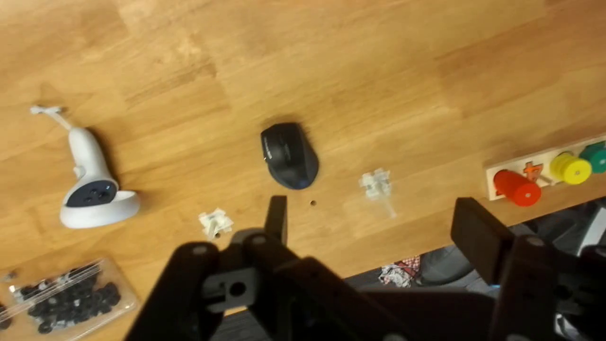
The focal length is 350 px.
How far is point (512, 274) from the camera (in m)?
0.09
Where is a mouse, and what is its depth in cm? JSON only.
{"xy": [289, 156], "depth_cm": 46.5}
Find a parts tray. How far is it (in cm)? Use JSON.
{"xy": [126, 297], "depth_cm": 56.9}
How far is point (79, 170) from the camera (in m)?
0.46
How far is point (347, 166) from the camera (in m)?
0.51
